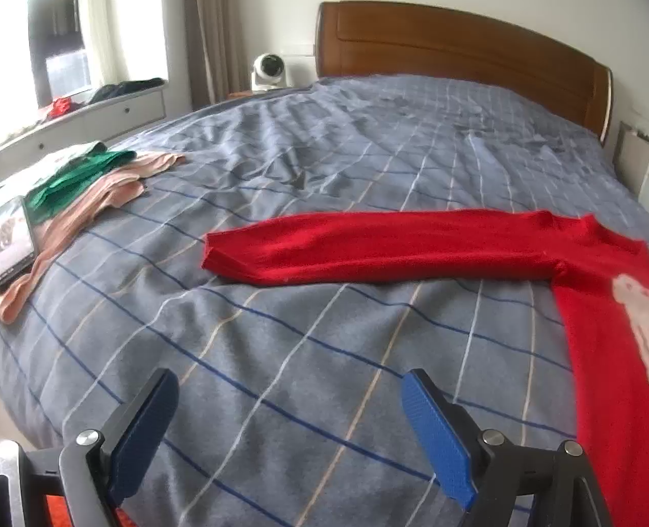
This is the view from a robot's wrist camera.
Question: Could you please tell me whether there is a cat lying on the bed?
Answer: No, there isn't.

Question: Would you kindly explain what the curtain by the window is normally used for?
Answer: It is normally used to block light and give privacy.

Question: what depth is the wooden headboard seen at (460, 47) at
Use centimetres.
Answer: 124.2 centimeters

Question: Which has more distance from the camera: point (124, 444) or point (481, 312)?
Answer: point (481, 312)

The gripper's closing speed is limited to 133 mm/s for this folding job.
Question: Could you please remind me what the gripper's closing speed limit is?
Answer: The gripper's closing speed limit is 133 mm/s.

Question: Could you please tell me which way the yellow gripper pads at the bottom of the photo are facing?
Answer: The gripper pads are actually blue rather than yellow, and they face each other.

